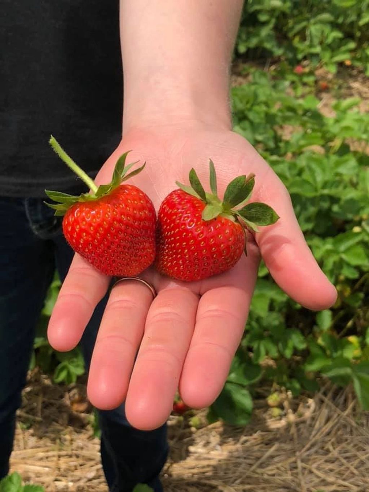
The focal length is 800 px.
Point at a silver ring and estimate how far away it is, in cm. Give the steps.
Location: (139, 280)
Edge pixels: (119, 278), (155, 290)
Size in the image = √((155 - 119)² + (290 - 278)²) = 38 px
Real size ≈ 1.9 cm
Depth = focal length · real size / size in the image = 800 · 1.9 / 38 = 40.0 cm
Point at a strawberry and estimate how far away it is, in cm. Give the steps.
Location: (108, 221)
Edge pixels: (51, 137), (143, 270)
Size in the image = √((143 - 51)² + (270 - 137)²) = 162 px
Real size ≈ 7.5 cm
Depth = focal length · real size / size in the image = 800 · 7.5 / 162 = 37.0 cm
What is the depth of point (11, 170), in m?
0.414
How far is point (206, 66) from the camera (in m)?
0.431
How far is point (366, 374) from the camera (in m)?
0.482
